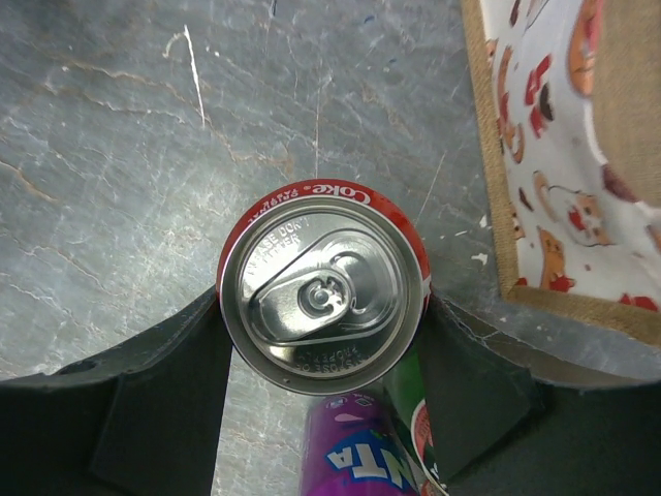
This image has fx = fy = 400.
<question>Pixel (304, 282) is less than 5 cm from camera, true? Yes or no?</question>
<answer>no</answer>
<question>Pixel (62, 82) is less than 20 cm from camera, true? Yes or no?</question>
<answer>no</answer>
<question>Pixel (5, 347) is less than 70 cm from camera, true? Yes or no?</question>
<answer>yes</answer>
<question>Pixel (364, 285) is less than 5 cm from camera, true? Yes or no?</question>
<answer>no</answer>
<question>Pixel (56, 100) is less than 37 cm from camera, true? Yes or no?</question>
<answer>yes</answer>
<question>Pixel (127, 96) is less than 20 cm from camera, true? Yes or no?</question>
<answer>no</answer>
